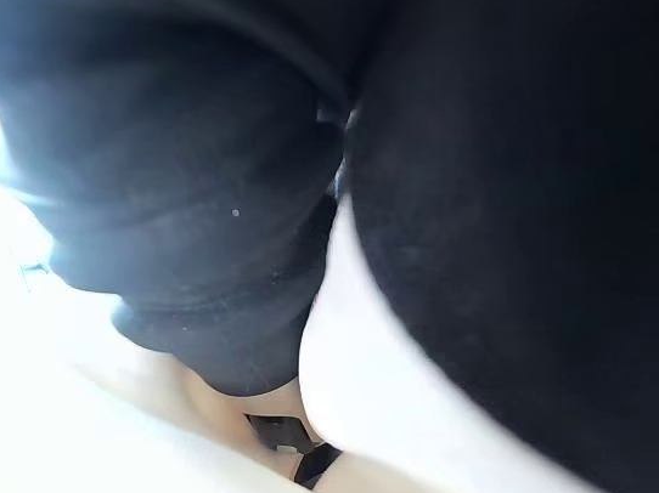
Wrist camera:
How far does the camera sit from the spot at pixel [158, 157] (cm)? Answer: about 9 centimeters
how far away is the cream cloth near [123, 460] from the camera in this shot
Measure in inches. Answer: about 4 inches
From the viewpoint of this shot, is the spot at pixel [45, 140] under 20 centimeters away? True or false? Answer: true
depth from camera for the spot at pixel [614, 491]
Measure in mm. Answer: about 87 millimeters
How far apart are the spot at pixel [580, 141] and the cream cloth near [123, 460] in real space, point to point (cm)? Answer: about 15 centimeters
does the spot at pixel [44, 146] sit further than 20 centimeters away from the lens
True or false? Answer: false
